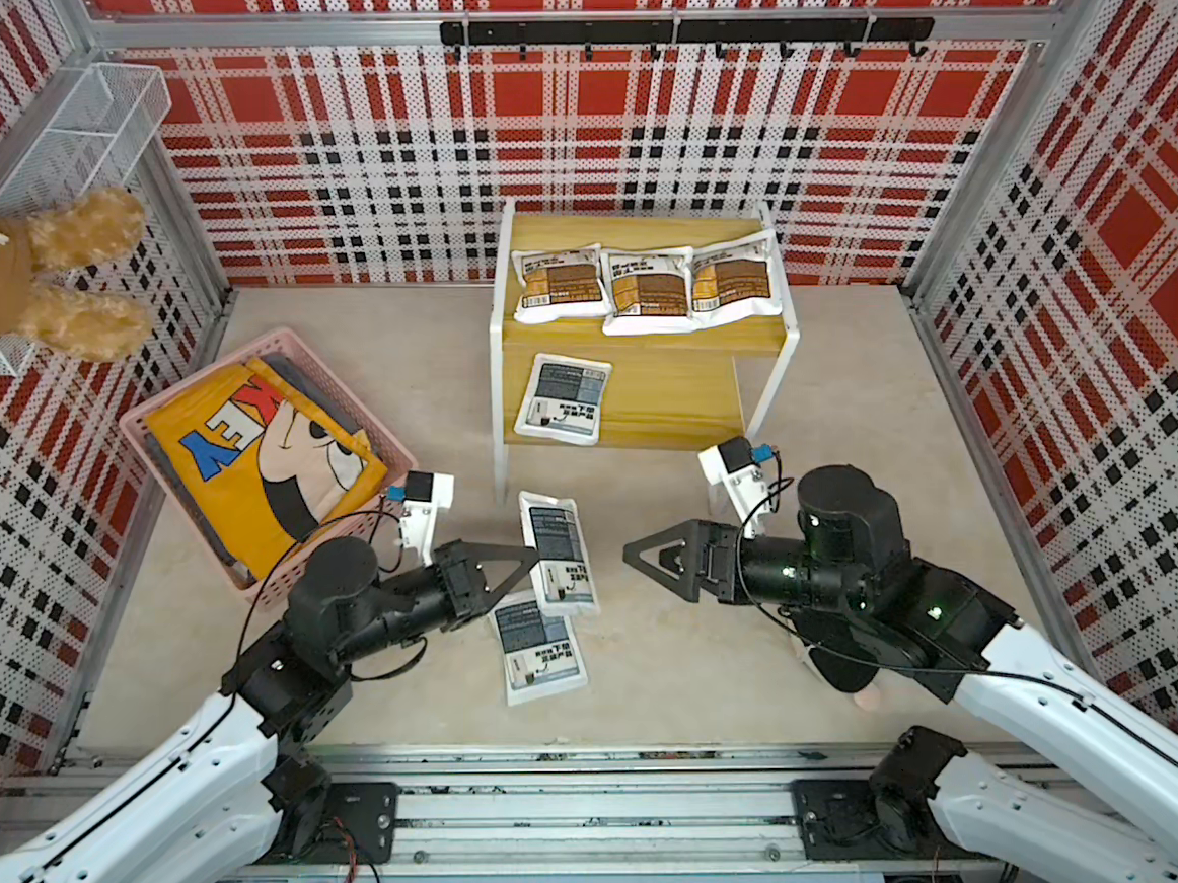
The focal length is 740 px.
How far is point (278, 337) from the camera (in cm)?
108.0
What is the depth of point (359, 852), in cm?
73.0
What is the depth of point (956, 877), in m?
0.72
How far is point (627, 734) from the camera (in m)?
0.82
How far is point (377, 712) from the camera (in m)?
0.83
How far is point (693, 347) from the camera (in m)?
0.72
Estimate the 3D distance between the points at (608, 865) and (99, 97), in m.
1.03
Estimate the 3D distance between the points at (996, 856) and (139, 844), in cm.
64.2
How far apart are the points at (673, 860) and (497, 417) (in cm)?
47.5
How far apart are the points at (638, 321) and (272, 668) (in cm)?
43.9
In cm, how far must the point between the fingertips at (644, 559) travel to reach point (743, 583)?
10.6
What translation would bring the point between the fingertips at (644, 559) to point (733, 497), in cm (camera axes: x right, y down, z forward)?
7.3, -6.8, -4.7
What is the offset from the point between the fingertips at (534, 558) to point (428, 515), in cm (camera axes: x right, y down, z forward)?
-10.0, -4.6, -2.3
